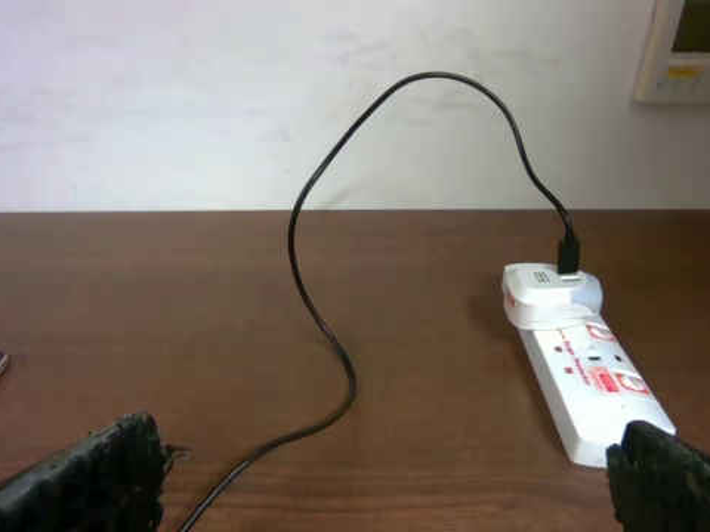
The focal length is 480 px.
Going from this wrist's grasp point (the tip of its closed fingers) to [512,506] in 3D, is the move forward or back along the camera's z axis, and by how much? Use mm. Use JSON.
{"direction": "forward", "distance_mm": 163}

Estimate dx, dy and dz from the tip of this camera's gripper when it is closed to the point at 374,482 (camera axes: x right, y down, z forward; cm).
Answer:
(0.5, 9.0, 18.1)

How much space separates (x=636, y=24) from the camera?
0.499 meters

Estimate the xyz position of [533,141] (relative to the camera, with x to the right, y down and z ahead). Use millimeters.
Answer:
(217, -152, 565)

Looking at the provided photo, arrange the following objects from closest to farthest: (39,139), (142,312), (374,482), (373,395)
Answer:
(374,482), (373,395), (142,312), (39,139)

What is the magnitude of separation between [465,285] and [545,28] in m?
0.300

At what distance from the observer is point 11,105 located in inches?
22.41

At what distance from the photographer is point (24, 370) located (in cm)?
37.4

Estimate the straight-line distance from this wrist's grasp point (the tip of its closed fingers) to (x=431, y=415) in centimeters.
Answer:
23.5

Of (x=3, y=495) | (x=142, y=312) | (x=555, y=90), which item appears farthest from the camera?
(x=555, y=90)

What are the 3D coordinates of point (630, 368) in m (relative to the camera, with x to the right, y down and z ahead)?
(0.187, 0.070, 0.309)

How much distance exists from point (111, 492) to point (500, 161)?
0.568 m

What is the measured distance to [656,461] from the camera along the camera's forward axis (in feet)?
0.255

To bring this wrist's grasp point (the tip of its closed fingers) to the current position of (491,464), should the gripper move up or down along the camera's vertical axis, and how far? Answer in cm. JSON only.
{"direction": "down", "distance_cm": 8.4}

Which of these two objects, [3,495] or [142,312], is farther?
[142,312]

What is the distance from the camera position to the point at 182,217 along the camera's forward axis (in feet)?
2.010

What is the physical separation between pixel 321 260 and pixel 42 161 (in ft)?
1.224

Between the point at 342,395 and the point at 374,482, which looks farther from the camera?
the point at 342,395

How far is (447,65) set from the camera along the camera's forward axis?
52.7 centimetres

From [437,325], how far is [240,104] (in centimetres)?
34.6

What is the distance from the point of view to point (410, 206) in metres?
0.613

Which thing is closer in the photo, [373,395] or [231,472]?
[231,472]

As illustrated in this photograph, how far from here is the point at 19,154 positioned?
59.8 centimetres

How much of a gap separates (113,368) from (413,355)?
225mm

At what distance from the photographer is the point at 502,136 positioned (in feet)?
1.849

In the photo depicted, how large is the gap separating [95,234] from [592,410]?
0.546 metres

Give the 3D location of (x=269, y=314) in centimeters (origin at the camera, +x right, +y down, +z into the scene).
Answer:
(-7.3, 4.2, 42.5)
